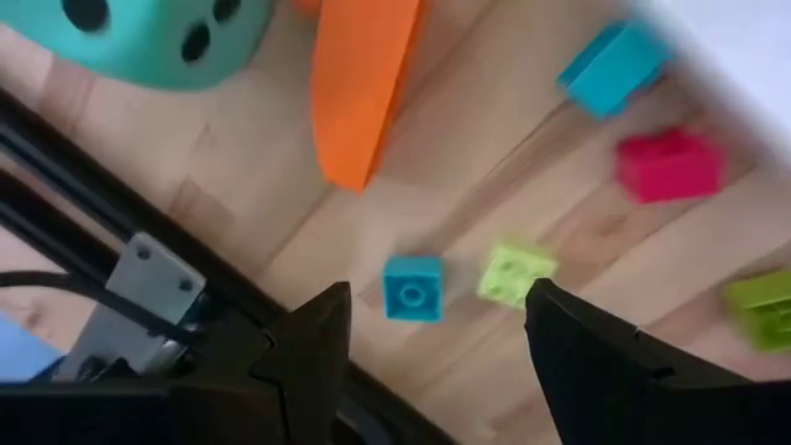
Along the camera's viewing axis, the teal die near column 148, row 37 is 0.131 m out.
Looking at the red block near column 670, row 163 and the blue block near column 410, row 287, the one further back is the blue block.
In reality, the blue block near column 410, row 287 is 0.034 m wide.
From the lens, the orange block near column 359, row 88 is about 0.173 m away.
The lime block near column 517, row 272 has a depth from the camera of 0.209 m.
